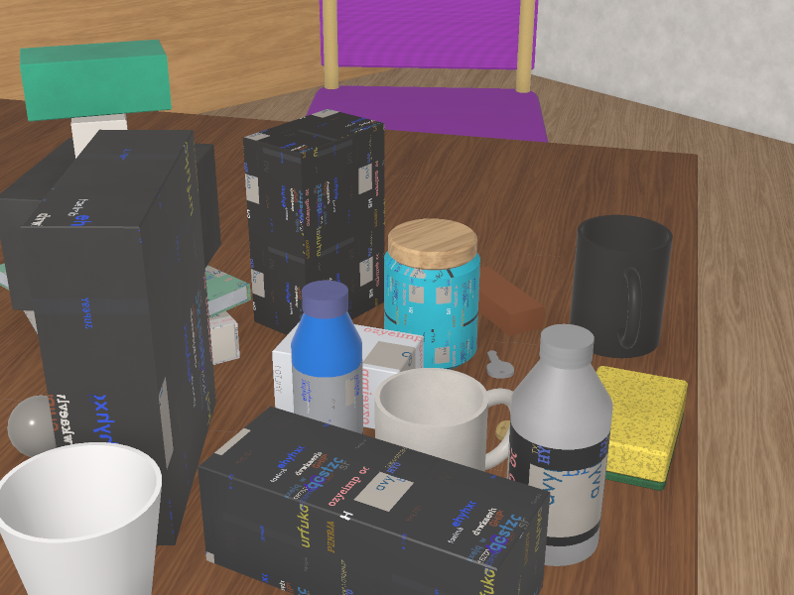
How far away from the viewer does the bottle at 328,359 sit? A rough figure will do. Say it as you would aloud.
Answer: seventy centimetres
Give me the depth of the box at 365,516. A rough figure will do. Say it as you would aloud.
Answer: fifty-nine centimetres
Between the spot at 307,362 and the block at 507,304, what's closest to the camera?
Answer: the spot at 307,362
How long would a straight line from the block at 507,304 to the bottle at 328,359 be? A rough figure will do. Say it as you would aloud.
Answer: twenty-six centimetres
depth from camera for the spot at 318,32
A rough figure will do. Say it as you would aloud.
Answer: three hundred seventy-seven centimetres
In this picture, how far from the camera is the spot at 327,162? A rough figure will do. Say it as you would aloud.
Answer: eighty-five centimetres
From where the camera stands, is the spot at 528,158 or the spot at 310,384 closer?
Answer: the spot at 310,384
